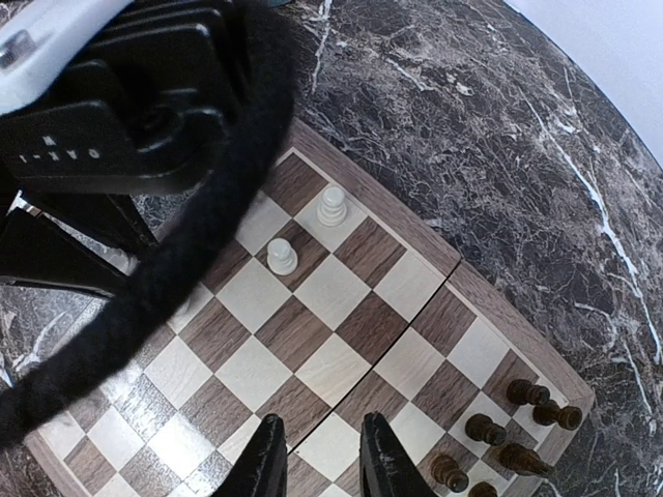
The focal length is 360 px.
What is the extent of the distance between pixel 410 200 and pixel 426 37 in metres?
0.17

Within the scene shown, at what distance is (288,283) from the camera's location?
19.0 cm

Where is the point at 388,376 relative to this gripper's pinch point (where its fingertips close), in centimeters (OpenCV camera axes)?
(3.5, 1.6, 8.5)

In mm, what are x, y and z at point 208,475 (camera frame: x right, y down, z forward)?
(-62, 124, 161)

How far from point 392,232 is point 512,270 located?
0.323 ft

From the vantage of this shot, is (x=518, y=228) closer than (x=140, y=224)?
No

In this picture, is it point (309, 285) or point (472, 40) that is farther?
point (472, 40)

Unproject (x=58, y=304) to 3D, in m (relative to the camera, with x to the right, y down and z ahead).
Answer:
(-0.189, 0.040, 0.204)

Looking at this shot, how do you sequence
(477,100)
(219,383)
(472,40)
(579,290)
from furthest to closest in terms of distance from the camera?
(472,40), (477,100), (579,290), (219,383)

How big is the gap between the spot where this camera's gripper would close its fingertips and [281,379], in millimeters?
87

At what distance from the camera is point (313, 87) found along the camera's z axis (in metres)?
0.25

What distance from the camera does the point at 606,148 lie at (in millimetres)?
257

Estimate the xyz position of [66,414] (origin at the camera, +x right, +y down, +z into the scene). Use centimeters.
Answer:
(-15.7, 10.2, 16.3)

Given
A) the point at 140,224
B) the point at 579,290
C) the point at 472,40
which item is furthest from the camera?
the point at 472,40

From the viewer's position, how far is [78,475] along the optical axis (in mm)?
153

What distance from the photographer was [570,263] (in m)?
0.23

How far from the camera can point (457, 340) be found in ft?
0.61

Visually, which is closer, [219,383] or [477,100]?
[219,383]

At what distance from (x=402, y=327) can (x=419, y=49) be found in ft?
0.78

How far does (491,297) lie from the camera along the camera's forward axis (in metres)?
0.19

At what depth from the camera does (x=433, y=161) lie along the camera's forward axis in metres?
0.24

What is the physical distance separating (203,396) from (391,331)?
107 millimetres

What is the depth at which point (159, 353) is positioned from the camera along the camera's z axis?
17.7cm

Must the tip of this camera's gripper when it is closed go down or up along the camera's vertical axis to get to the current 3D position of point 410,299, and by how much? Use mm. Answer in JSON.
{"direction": "up", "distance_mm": 24}

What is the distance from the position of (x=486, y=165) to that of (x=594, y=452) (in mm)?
245

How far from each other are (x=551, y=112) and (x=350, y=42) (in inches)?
7.58

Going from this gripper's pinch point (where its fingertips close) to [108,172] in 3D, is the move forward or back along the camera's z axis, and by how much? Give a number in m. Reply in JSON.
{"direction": "back", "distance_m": 0.046}
